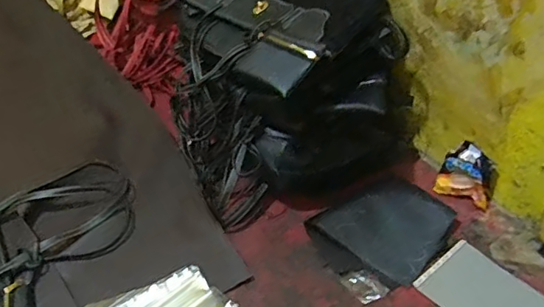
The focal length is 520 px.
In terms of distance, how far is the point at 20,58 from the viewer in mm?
1476

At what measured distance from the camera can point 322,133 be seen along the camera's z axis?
89.6cm

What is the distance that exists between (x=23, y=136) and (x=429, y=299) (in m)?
0.965

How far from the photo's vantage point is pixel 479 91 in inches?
35.21

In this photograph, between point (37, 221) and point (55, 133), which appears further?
point (55, 133)

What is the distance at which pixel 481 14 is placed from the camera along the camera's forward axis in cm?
80.1

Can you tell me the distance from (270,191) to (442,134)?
35.9 centimetres

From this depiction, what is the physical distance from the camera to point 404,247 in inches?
34.82

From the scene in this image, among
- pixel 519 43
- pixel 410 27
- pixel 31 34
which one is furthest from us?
pixel 31 34

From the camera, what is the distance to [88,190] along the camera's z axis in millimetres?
1014

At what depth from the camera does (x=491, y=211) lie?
0.964 metres

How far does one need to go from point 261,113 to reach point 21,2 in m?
1.207

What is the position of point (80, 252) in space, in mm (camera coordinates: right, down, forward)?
(-342, 176, 925)

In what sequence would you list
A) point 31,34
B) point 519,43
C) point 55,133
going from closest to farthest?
1. point 519,43
2. point 55,133
3. point 31,34

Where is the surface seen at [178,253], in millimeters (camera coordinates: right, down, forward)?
(-166, 178, 924)

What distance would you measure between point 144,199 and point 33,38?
2.733ft

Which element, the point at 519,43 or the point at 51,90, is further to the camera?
the point at 51,90

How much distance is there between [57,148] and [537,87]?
967mm

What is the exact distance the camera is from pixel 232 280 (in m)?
0.875

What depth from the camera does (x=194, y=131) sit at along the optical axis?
0.973 metres

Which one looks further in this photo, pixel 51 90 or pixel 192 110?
pixel 51 90

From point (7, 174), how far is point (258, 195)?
0.572 meters

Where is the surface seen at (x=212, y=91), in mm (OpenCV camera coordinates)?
(-107, -111, 930)
